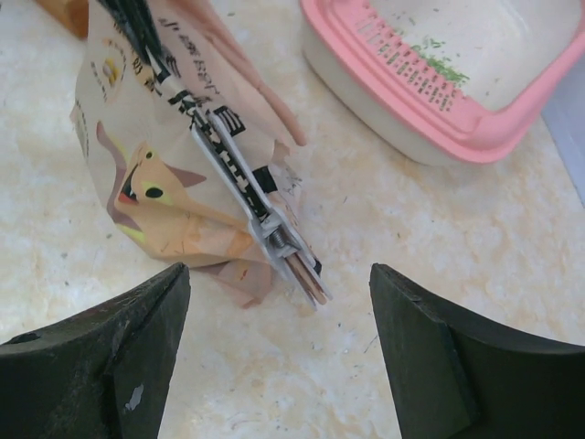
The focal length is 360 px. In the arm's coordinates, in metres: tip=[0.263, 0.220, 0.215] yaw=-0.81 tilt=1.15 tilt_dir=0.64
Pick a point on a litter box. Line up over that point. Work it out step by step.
Litter box: pixel (387, 59)
Going straight down, the gripper lands at: (226, 296)
Error right in the picture ≈ 0.124 m
Error up in the picture ≈ 0.213 m
Picture right, in the arm's axes = (cos(yaw), sin(yaw)) = (cos(-0.81), sin(-0.81)) = (0.689, -0.724)
Picture up, in the arm's axes = (-sin(yaw), cos(yaw)) = (0.724, 0.689)
Move = error right * picture right + error up * picture up = 0.124 * (0.689, -0.724) + 0.213 * (0.724, 0.689) = (0.240, 0.057) m
Target = tip + move = (0.263, 0.220) + (0.240, 0.057) = (0.503, 0.277) m
Length of the move = sqrt(0.240^2 + 0.057^2) = 0.247 m
Lined up before moving (within 0.02 m)? 0.247 >= 0.02, so no
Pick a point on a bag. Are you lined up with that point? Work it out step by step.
Bag: pixel (159, 189)
Going straight down, the gripper lands at: (226, 296)
Error right in the picture ≈ -0.059 m
Error up in the picture ≈ 0.057 m
Picture right, in the arm's axes = (cos(yaw), sin(yaw)) = (cos(-0.81), sin(-0.81)) = (0.689, -0.724)
Picture up, in the arm's axes = (-sin(yaw), cos(yaw)) = (0.724, 0.689)
Move = error right * picture right + error up * picture up = -0.059 * (0.689, -0.724) + 0.057 * (0.724, 0.689) = (0.001, 0.082) m
Target = tip + move = (0.263, 0.220) + (0.001, 0.082) = (0.264, 0.302) m
Length of the move = sqrt(0.001^2 + 0.082^2) = 0.082 m
Lined up (within 0.02 m)? 0.082 >= 0.02, so no
